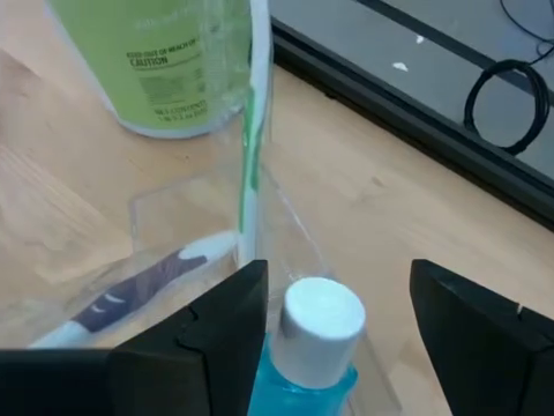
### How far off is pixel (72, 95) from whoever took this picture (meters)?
0.266 meters

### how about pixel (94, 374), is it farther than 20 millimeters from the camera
Yep

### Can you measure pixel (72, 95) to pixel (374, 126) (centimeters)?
20.9 centimeters

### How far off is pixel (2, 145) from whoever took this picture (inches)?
9.8 inches

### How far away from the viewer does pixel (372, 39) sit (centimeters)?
142.8 centimeters

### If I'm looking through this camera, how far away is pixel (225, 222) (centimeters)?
22.7 centimeters

